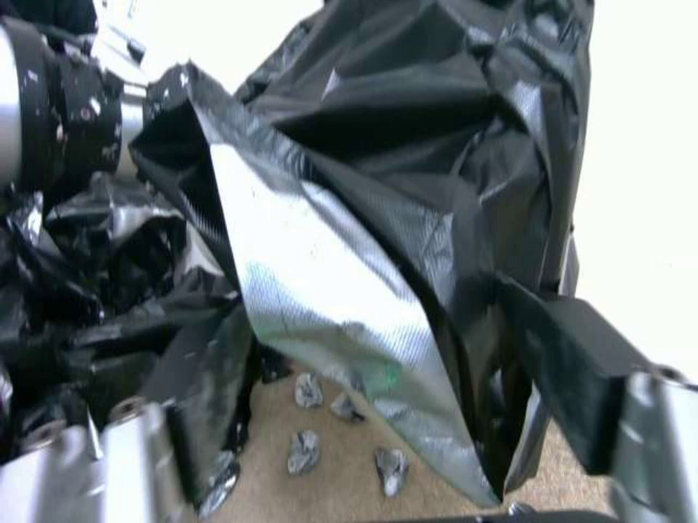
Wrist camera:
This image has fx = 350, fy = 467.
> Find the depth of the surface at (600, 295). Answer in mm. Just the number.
512
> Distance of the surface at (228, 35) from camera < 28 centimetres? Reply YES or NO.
NO.
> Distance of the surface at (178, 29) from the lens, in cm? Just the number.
57.8
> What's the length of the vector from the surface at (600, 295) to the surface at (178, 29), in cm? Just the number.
72.8
